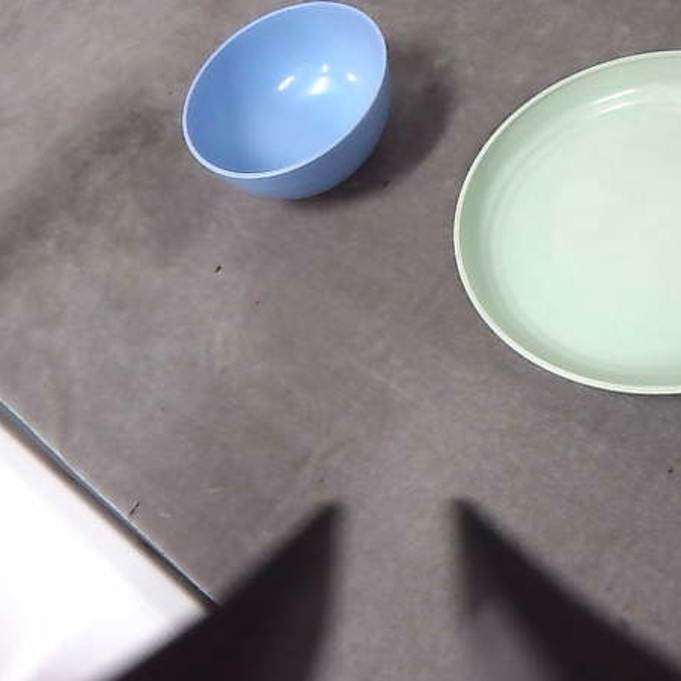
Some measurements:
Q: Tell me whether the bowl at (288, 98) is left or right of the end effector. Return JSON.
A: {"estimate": "left"}
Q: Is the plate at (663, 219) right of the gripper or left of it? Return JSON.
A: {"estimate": "right"}
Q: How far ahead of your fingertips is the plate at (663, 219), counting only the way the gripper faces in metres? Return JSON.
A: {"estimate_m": 0.257}
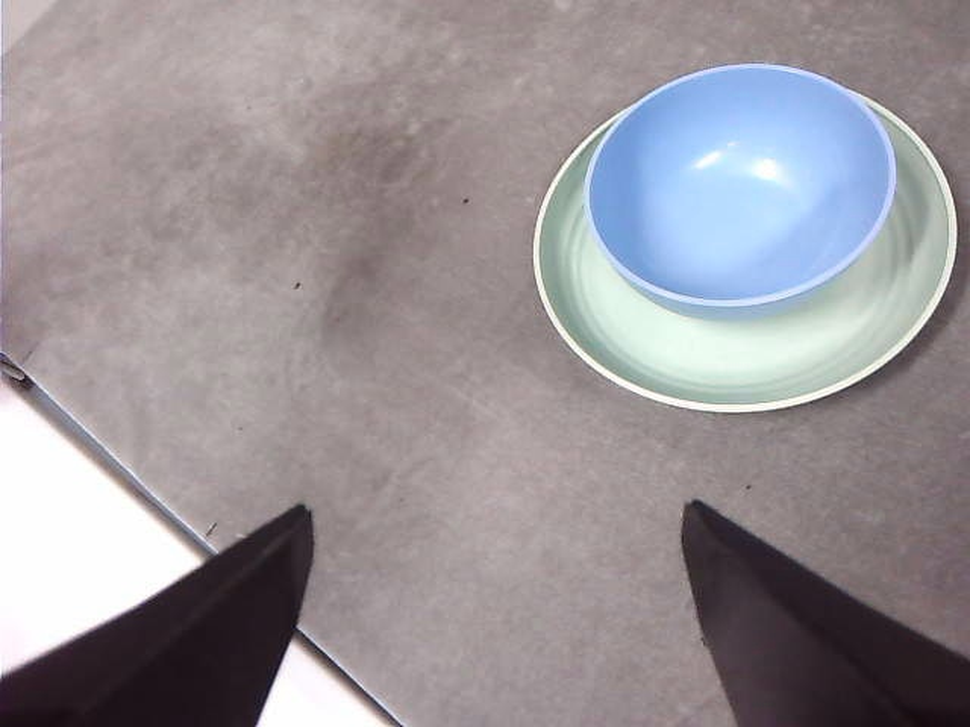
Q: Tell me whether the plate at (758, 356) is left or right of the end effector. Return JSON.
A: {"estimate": "right"}
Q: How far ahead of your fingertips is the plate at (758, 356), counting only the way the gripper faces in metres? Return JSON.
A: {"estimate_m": 0.212}
